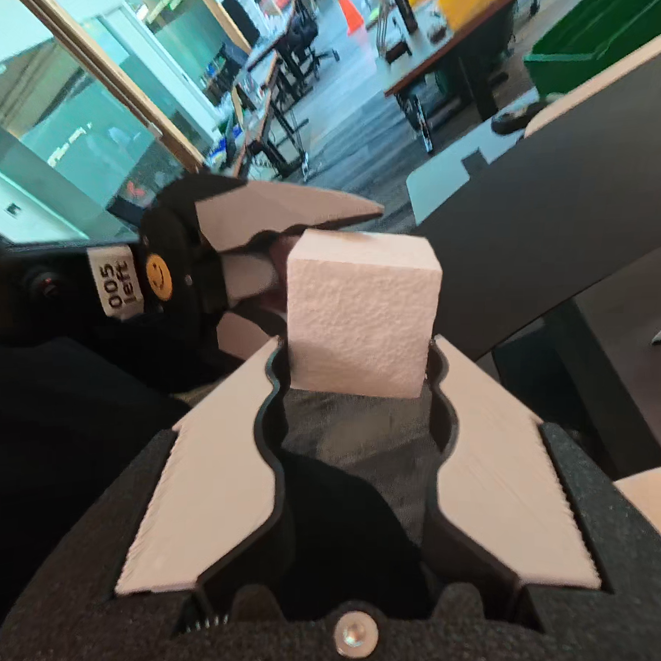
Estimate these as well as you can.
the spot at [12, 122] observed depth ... 477.7 centimetres.
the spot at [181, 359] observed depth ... 41.2 centimetres.
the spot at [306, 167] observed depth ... 440.5 centimetres.
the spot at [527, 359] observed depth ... 54.8 centimetres.
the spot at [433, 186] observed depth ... 101.4 centimetres.
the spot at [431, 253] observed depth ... 14.0 centimetres.
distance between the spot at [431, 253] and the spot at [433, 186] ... 95.7 centimetres.
